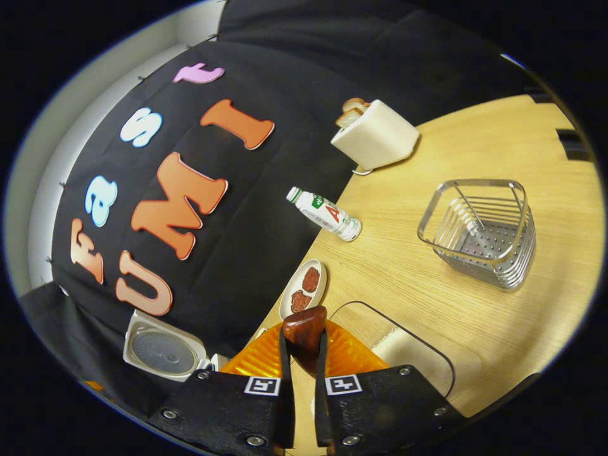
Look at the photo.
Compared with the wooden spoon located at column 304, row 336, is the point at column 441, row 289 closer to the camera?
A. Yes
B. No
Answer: B
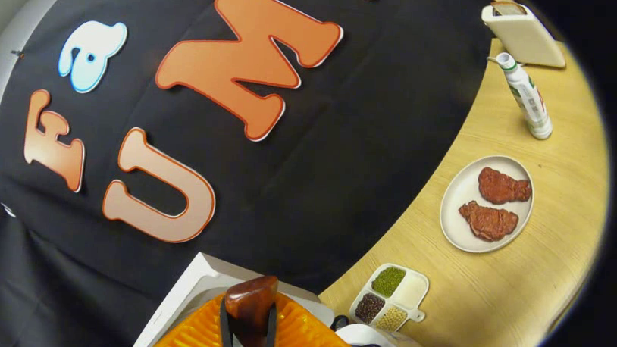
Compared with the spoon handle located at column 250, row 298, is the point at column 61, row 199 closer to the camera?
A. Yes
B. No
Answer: B
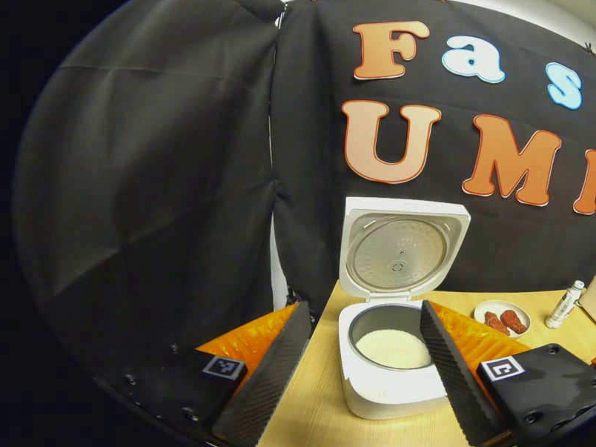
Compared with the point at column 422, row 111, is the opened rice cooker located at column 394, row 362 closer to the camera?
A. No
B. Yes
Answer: B
